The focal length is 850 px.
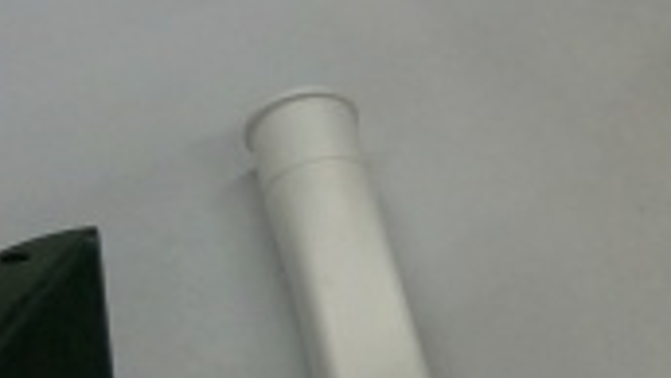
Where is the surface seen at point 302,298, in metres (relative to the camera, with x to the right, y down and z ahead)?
(-0.006, 0.022, 0.170)

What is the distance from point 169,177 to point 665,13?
160 millimetres

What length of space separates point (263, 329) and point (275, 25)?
9.1cm

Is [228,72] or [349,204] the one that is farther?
[228,72]

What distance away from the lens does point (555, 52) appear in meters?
0.242

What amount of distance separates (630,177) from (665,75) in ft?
0.138

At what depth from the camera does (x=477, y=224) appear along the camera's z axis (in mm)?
205

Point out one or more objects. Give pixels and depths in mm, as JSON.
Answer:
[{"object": "white tube", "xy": [345, 309], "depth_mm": 165}]

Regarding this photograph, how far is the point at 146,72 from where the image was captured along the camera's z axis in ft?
0.721

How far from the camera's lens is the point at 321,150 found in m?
0.183

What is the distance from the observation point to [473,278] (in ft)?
0.644

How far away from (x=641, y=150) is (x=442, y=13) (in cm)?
6.8

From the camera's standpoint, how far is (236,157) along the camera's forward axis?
8.18 inches

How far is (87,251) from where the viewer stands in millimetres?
93

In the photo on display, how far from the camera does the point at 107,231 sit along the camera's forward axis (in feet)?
0.630

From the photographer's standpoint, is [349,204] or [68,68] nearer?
[349,204]

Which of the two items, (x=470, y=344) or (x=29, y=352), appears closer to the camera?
(x=29, y=352)

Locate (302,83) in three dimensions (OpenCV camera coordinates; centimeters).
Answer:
(-0.8, -2.7, 22.4)
